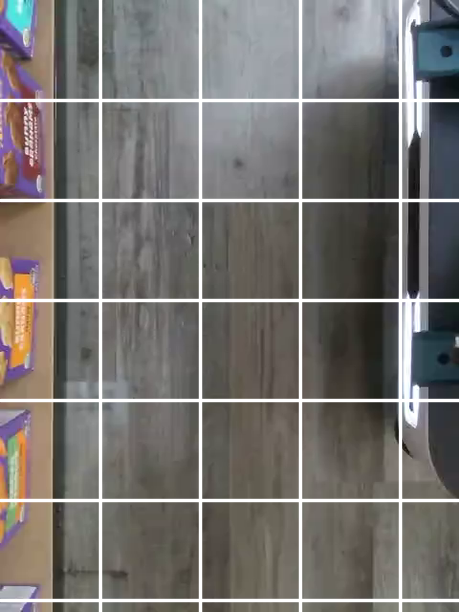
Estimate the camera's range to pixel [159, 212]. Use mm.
It's 788 millimetres away.
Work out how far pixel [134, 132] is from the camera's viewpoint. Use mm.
I'd say 785 millimetres.
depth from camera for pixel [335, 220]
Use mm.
The depth is 790 millimetres.
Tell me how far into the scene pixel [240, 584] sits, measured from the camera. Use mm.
That's 801 millimetres.
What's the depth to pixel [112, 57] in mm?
It's 783 millimetres away.
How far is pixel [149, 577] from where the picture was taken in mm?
Estimated at 801 millimetres.
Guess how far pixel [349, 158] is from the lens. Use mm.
Depth: 789 millimetres.
